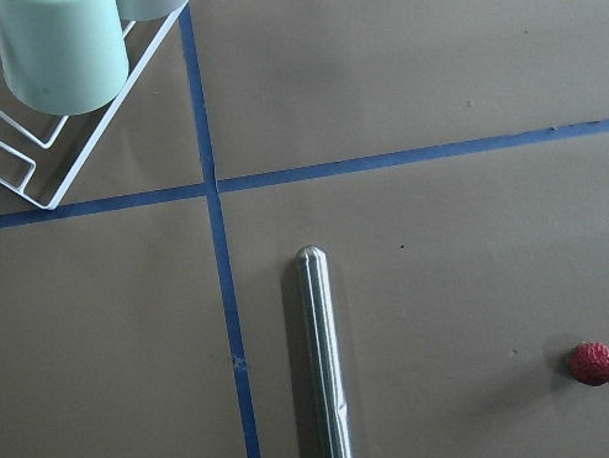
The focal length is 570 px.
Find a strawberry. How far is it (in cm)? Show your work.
Location: (594, 366)
Edges: (594, 343), (594, 385)
Apparent size = 385 - 343 = 42 px
Real size ~ 3.0 cm
Distance = focal length * real size / apparent size = 570 * 3.0 / 42 = 40.7 cm
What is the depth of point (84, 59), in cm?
31.5
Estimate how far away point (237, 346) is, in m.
0.428
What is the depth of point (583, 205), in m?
0.432
